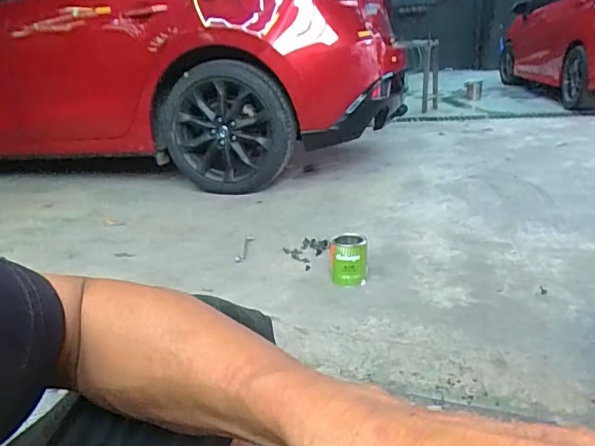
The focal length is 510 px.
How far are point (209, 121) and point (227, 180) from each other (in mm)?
350

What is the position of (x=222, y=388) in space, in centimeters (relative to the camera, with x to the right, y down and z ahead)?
(-3.7, 8.3, 25.5)

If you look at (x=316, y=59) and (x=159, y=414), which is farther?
(x=316, y=59)

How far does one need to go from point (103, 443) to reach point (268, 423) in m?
0.18

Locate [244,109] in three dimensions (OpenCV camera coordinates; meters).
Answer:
(-0.284, -0.607, 2.731)

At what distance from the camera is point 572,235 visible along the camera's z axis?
1.82 meters

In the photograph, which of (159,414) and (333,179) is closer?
(159,414)

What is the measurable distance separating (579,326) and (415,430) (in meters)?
1.25

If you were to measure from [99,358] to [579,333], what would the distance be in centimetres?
123.6

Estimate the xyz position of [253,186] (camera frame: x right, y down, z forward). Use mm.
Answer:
(-241, -199, 2814)

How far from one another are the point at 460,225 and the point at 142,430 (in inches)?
69.76

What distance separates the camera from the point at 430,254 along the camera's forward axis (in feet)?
5.65

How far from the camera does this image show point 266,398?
23.4 cm

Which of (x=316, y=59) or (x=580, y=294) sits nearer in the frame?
(x=580, y=294)

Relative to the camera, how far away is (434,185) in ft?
8.29

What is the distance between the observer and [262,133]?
2.71 m

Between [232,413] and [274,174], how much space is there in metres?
2.54

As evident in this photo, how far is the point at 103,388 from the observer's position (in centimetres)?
30.8

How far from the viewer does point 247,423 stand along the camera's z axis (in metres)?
0.25

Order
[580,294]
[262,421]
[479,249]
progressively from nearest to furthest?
[262,421], [580,294], [479,249]

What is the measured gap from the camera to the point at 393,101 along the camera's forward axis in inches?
109.22

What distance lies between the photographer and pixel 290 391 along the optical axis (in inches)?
9.11

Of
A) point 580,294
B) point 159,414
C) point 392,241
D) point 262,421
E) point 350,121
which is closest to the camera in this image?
point 262,421
